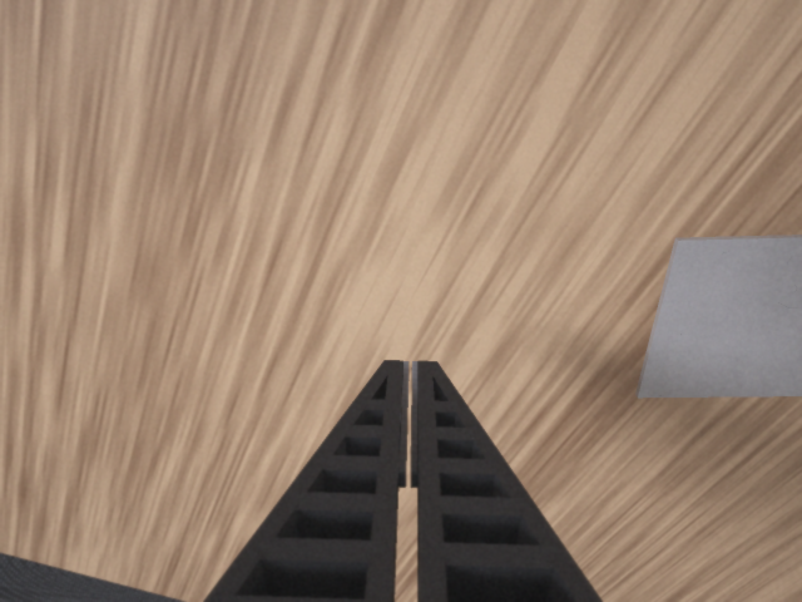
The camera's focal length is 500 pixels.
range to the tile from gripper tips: 122 mm.
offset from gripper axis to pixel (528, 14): Right 29 mm / up 75 mm.
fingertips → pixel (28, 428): 188 mm.
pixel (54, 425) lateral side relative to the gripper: Left.
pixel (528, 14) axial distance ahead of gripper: 52 mm.
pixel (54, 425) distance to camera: 211 mm.
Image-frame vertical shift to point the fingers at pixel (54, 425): Down.
